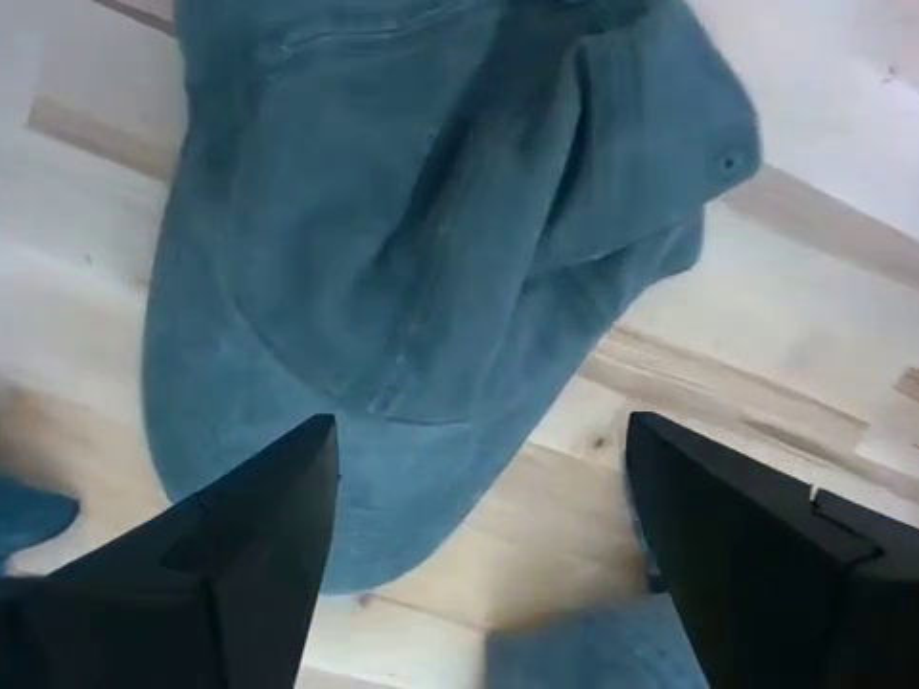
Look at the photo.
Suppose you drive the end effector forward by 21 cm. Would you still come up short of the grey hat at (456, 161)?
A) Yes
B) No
B)

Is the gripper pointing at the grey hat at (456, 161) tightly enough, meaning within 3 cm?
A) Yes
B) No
B)

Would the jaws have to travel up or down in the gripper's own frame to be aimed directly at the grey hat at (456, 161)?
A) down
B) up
B)

